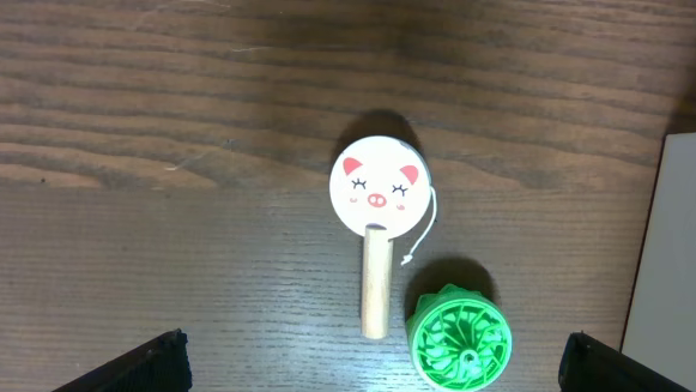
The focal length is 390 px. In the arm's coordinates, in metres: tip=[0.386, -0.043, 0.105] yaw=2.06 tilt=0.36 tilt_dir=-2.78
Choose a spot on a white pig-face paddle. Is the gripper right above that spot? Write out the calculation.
White pig-face paddle: pixel (381, 191)
Where the gripper would land: (357, 257)
Gap right in the image ≈ 0.011 m
Gap up in the image ≈ 0.036 m
Image right, in the arm's axes = (cos(yaw), sin(yaw)) = (cos(2.06), sin(2.06)) = (-0.470, 0.883)
Image up, in the arm's axes = (-sin(yaw), cos(yaw)) = (-0.883, -0.470)
Move = gap right · image right + gap up · image up = 0.011 · (-0.470, 0.883) + 0.036 · (-0.883, -0.470) = (-0.037, -0.007) m
New position = tip + move = (0.386, -0.043) + (-0.037, -0.007) = (0.349, -0.050) m
Distance to move = √((-0.037)² + (-0.007)²) = 0.038 m
Lined up (within 0.02 m)? 0.038 ≥ 0.02, so no
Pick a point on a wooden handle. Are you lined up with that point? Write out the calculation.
Wooden handle: pixel (379, 245)
Where the gripper would land: (357, 257)
Gap right in the image ≈ 0.010 m
Gap up in the image ≈ 0.010 m
Image right, in the arm's axes = (cos(yaw), sin(yaw)) = (cos(2.06), sin(2.06)) = (-0.470, 0.883)
Image up, in the arm's axes = (-sin(yaw), cos(yaw)) = (-0.883, -0.470)
Move = gap right · image right + gap up · image up = 0.010 · (-0.470, 0.883) + 0.010 · (-0.883, -0.470) = (-0.014, 0.004) m
New position = tip + move = (0.386, -0.043) + (-0.014, 0.004) = (0.372, -0.039) m
Distance to move = √((-0.014)² + 0.004²) = 0.015 m
Lined up (within 0.02 m)? 0.015 < 0.02, so yes
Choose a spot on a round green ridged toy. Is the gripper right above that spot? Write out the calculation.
Round green ridged toy: pixel (458, 330)
Where the gripper would land: (357, 257)
Gap right in the image ≈ 0.049 m
Gap up in the image ≈ -0.031 m
Image right, in the arm's axes = (cos(yaw), sin(yaw)) = (cos(2.06), sin(2.06)) = (-0.470, 0.883)
Image up, in the arm's axes = (-sin(yaw), cos(yaw)) = (-0.883, -0.470)
Move = gap right · image right + gap up · image up = 0.049 · (-0.470, 0.883) + (-0.031) · (-0.883, -0.470) = (0.004, 0.058) m
New position = tip + move = (0.386, -0.043) + (0.004, 0.058) = (0.390, 0.015) m
Distance to move = √(0.004² + 0.058²) = 0.058 m
Lined up (within 0.02 m)? 0.058 ≥ 0.02, so no
